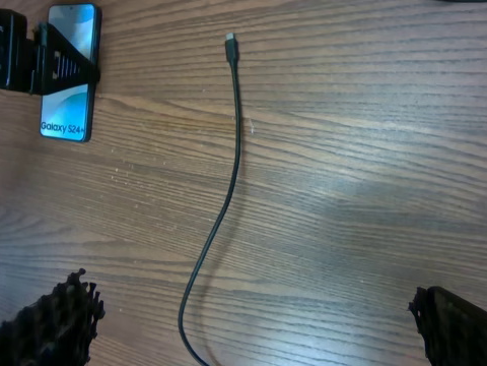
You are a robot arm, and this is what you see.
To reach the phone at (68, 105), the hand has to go left.
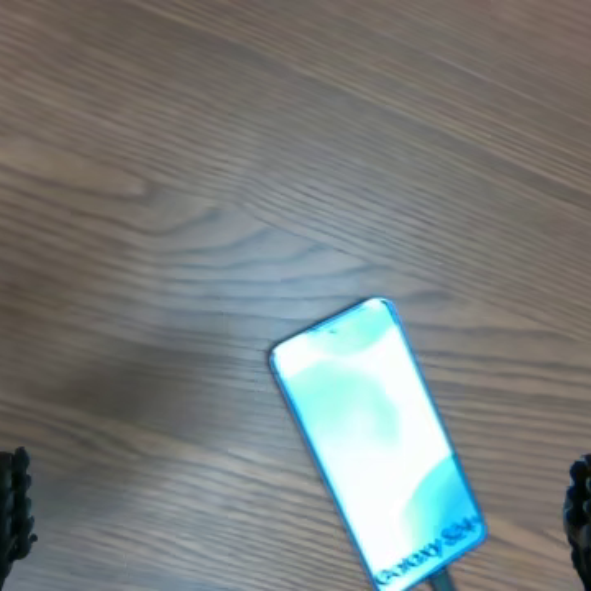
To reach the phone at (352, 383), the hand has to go right.
